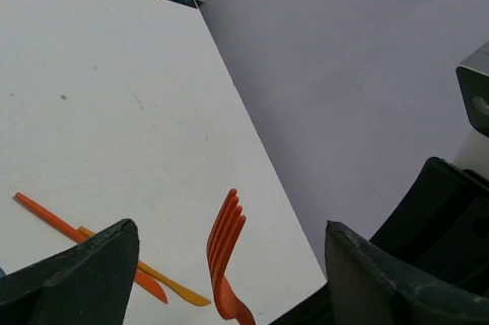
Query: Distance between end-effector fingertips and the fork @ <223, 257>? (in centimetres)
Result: About 1.5 centimetres.
